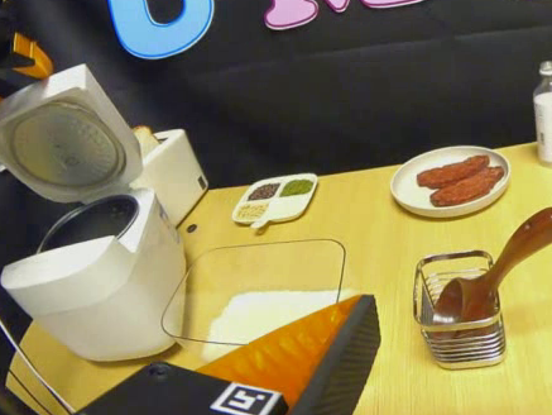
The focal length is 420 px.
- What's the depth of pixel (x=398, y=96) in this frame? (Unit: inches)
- 31.3in.
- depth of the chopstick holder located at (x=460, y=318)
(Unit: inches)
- 12.1in.
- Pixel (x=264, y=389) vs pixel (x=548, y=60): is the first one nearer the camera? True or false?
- True.
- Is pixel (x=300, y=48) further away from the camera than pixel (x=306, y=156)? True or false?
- False.
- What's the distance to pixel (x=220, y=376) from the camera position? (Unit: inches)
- 4.3in.
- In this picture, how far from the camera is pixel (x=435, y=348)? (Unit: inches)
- 12.9in.
